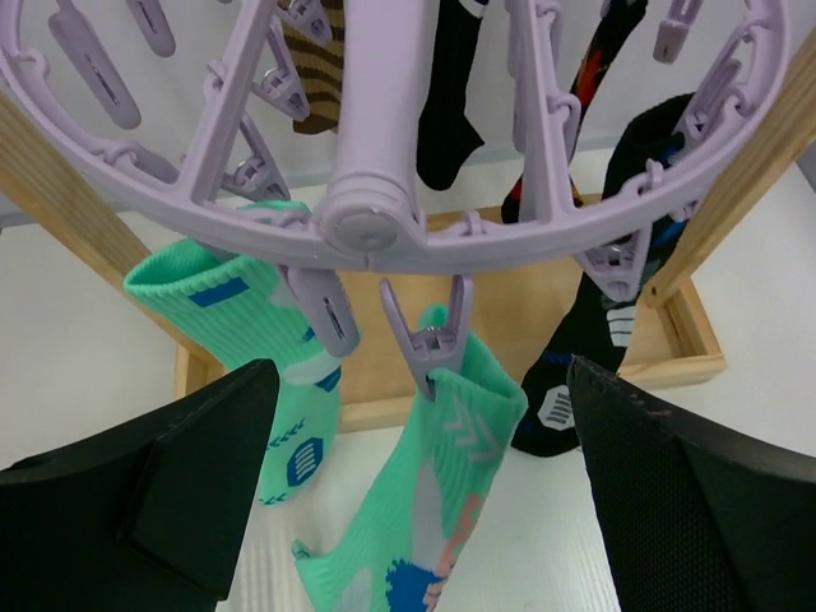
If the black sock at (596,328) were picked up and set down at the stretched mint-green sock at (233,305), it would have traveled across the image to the left.
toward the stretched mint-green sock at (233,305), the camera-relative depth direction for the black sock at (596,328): closer
